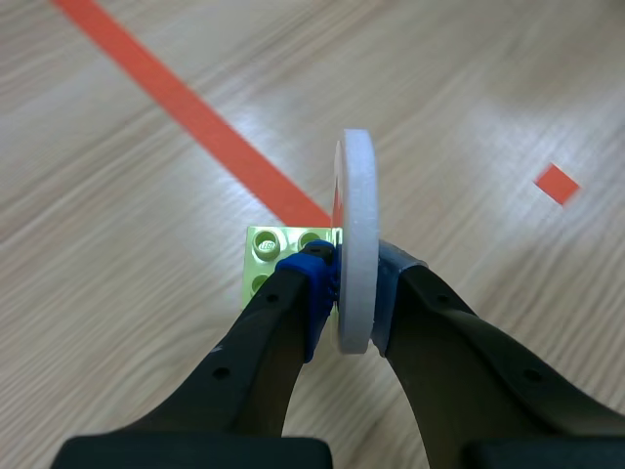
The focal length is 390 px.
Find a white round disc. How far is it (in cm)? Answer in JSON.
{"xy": [354, 212], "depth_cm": 11.1}
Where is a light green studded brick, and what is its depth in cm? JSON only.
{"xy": [270, 244], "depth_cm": 17.8}
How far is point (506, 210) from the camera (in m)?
0.206
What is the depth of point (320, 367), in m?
0.175
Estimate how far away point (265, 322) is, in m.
0.099
